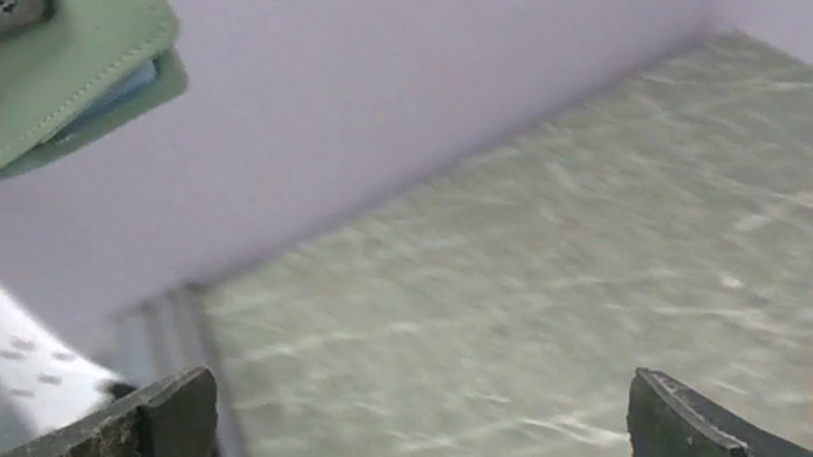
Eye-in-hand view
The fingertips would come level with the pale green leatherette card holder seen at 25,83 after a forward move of 7.9 cm.
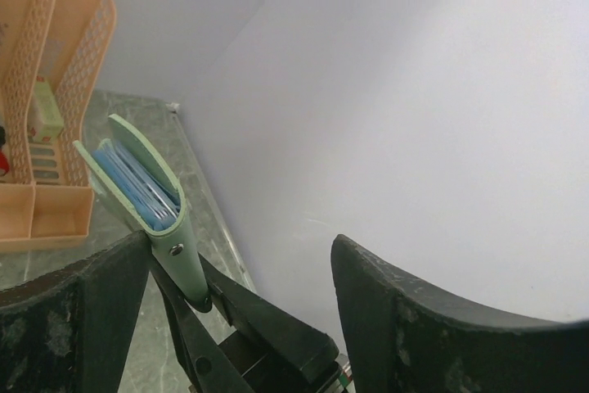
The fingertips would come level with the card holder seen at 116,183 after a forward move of 1.7 cm.
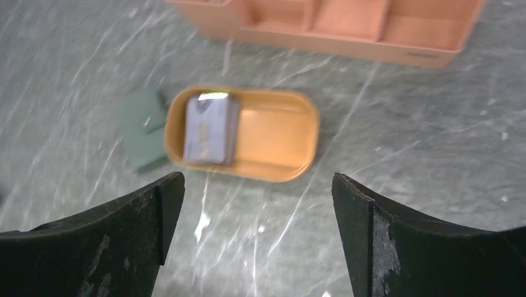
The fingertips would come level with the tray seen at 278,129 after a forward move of 15.7 cm.
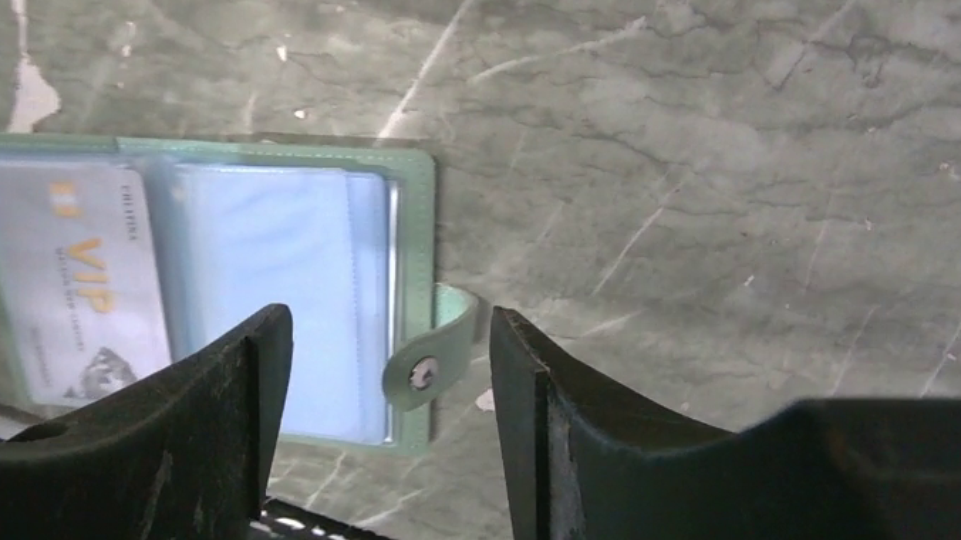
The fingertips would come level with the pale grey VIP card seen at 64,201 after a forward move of 5.3 cm.
